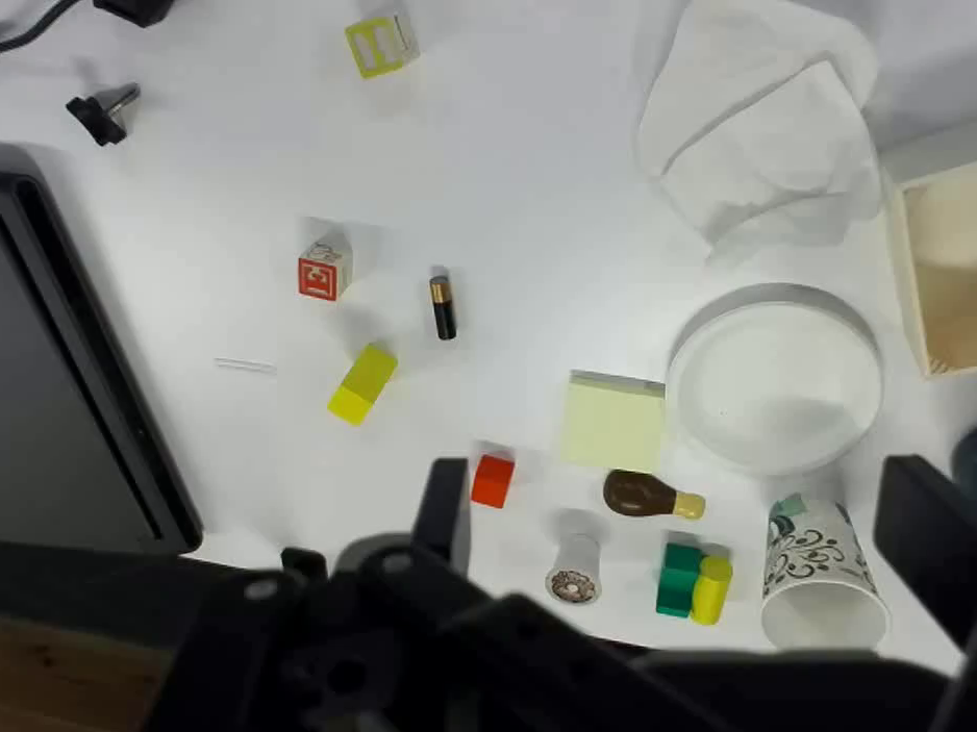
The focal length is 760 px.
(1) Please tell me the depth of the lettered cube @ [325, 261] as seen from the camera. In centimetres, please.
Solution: 54.0 cm
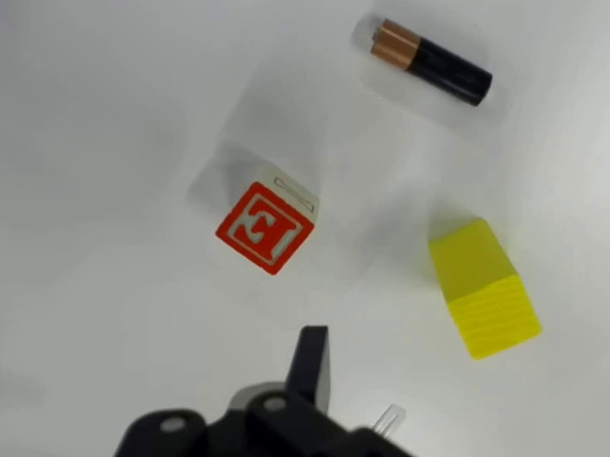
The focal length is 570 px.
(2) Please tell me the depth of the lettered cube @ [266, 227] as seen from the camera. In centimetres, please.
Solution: 21.9 cm
